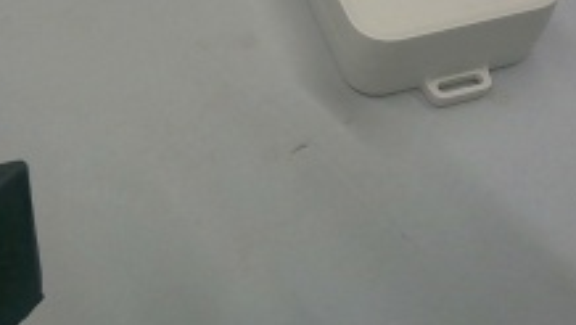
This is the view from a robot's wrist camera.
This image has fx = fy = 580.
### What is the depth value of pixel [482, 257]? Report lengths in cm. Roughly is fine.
About 17 cm.

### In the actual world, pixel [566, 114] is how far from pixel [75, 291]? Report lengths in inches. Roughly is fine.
About 6 in.

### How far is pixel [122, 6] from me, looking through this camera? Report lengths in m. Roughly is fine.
About 0.22 m.

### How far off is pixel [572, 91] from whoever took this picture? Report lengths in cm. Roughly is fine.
About 20 cm.

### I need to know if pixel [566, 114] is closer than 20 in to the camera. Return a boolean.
True

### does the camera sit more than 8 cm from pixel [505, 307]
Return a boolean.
True

